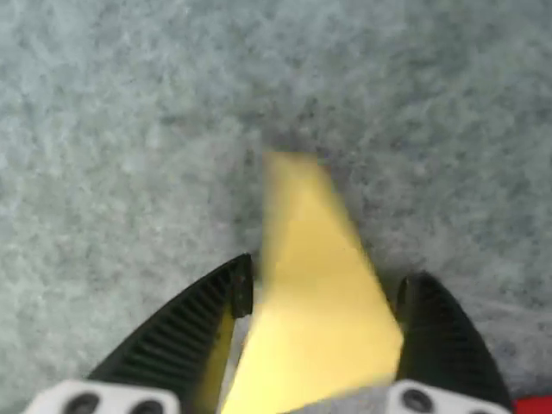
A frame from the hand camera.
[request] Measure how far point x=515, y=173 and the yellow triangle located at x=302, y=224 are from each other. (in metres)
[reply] 0.061 meters.
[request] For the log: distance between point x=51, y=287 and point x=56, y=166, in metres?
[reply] 0.041 meters.
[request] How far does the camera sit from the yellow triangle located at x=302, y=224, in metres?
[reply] 0.107 meters.
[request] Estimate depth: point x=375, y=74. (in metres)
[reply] 0.105 meters.
